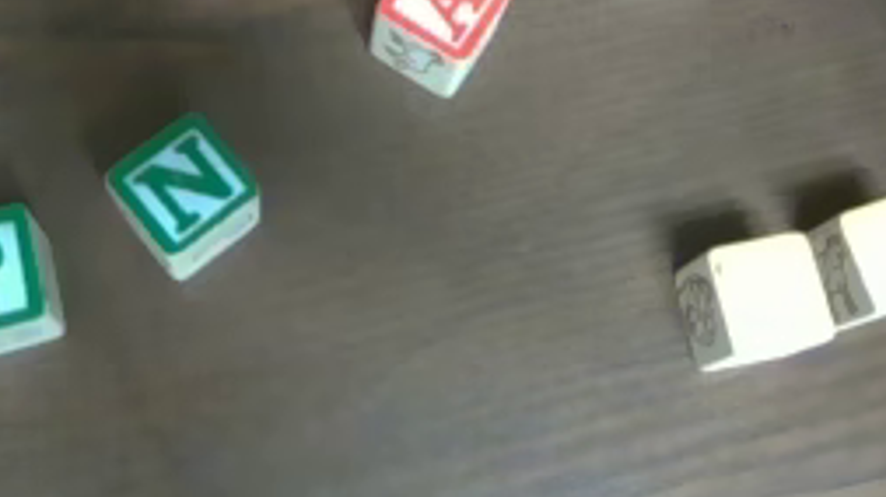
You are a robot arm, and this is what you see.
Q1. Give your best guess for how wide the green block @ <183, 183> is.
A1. I'd say 3.1 cm.

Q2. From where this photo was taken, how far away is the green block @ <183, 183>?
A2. Its depth is about 28.9 cm.

